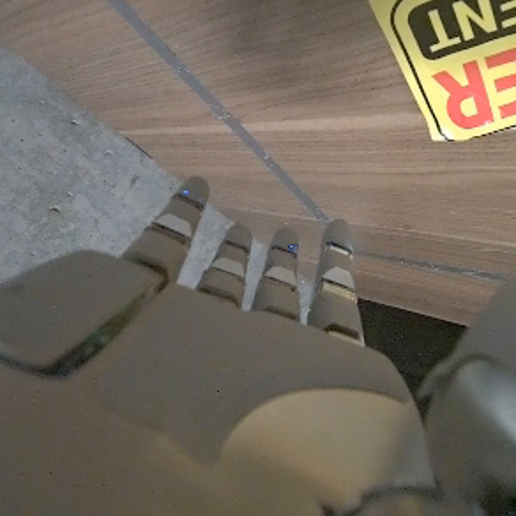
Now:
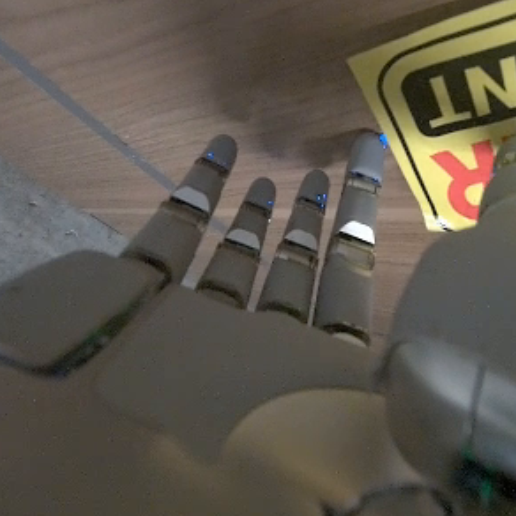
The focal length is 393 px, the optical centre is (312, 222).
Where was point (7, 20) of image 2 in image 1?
out of view
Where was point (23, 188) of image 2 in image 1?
[66, 107]
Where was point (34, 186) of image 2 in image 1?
[75, 106]
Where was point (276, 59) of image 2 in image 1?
out of view
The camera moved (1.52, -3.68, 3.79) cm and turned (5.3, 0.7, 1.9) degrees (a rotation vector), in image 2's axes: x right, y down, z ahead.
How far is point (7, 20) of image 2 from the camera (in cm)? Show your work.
Same point in image 1: out of view, so can't triangulate
Estimated depth: about 19.8 cm
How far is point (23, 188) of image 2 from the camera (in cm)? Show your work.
Same point in image 1: (66, 107)
Lens distortion: small, but non-square pixels can throw off triangulation
Estimated depth: about 40.8 cm
